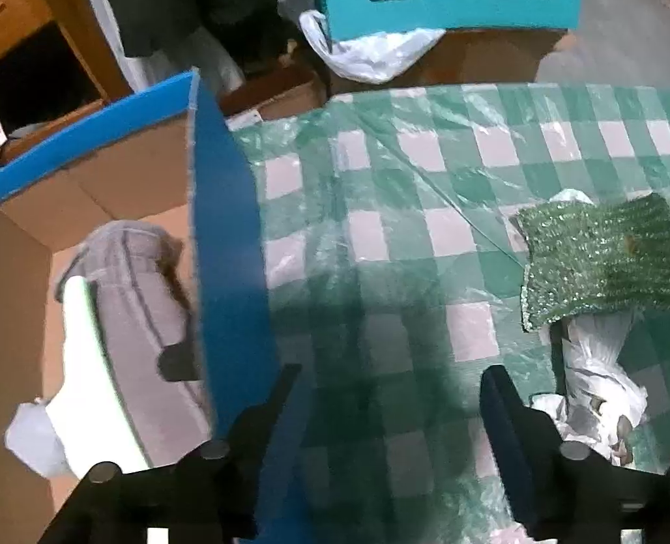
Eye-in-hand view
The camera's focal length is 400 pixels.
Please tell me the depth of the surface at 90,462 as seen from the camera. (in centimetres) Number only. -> 19.3
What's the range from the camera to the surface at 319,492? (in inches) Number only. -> 7.9
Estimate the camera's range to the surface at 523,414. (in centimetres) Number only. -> 8.7
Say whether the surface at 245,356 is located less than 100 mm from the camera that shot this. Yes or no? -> No.
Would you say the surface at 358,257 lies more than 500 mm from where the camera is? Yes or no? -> No.
